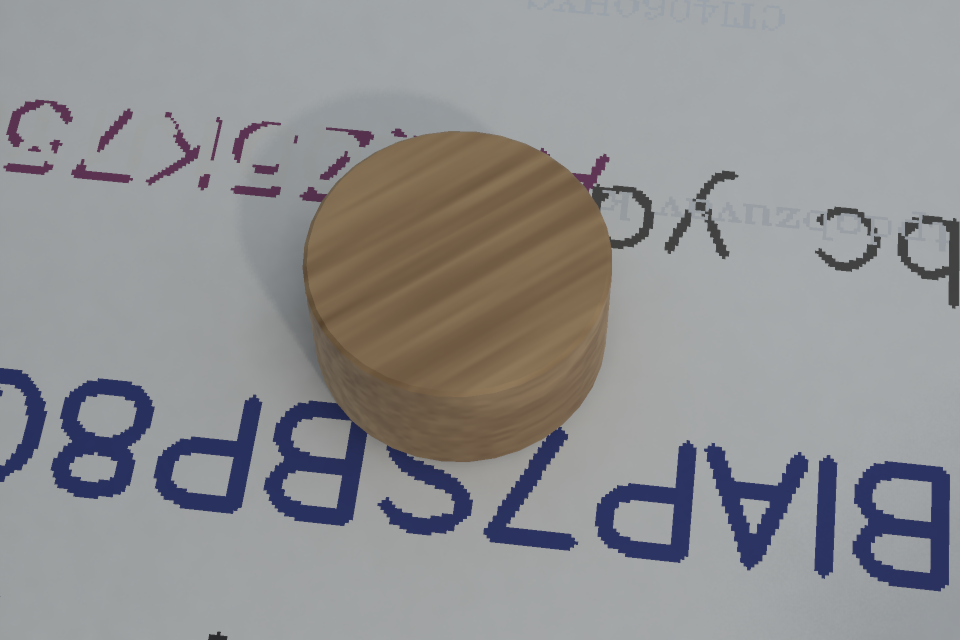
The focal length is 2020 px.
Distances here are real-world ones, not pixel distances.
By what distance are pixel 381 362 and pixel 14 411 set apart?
0.08 metres

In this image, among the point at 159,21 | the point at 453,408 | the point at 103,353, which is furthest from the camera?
the point at 159,21

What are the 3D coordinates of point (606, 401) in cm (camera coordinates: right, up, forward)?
(2.4, -1.5, 37.5)

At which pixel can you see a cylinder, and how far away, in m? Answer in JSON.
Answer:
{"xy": [458, 294], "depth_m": 0.355}

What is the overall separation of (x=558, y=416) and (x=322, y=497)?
4.5cm

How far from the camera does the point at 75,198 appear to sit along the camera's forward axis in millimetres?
399

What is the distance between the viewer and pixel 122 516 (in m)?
0.36

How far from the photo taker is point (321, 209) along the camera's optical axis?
1.193ft

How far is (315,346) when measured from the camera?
0.37 metres

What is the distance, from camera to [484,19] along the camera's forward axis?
419 mm

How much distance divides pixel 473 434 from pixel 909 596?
0.269 feet

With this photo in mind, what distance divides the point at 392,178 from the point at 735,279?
71mm

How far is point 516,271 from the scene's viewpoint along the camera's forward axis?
357 millimetres

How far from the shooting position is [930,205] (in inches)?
15.56

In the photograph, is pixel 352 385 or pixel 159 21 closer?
pixel 352 385

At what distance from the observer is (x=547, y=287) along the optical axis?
35.5 centimetres

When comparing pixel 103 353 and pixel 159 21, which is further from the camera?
pixel 159 21

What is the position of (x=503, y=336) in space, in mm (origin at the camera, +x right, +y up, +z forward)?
(4, -3, 350)
